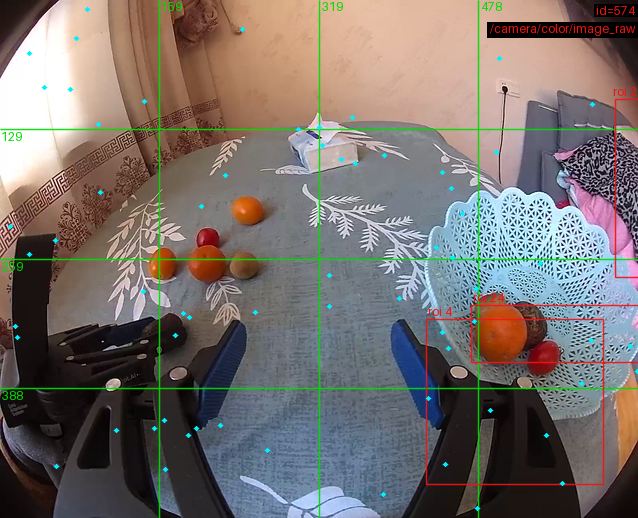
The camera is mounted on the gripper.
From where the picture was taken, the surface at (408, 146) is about 43.7 cm away.
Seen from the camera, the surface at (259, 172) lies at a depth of 42.8 cm.
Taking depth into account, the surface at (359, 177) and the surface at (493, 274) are 24.2 cm apart.
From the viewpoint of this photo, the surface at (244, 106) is 100.1 cm away.
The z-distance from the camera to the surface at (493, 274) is 18.9 cm.
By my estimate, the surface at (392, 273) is 21.8 cm from the camera.
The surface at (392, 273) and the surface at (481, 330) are 10.0 cm apart.
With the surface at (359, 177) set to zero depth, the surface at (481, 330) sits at -22.5 cm.
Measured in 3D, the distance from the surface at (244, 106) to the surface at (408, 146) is 94.6 cm.
